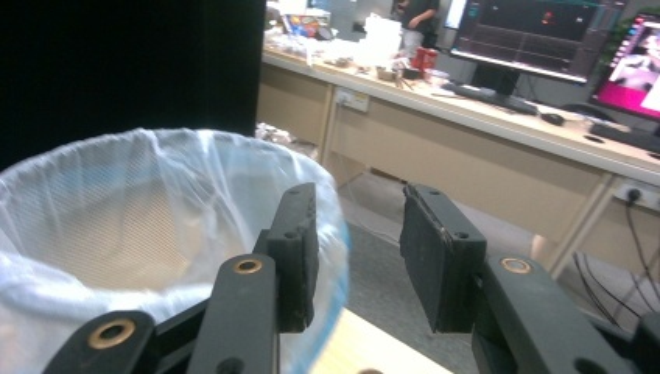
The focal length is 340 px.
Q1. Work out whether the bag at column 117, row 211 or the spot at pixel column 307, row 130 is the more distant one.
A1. the spot at pixel column 307, row 130

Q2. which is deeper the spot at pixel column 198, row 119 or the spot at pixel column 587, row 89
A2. the spot at pixel column 587, row 89

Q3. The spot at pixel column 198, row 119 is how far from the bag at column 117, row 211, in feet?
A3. 3.1 ft

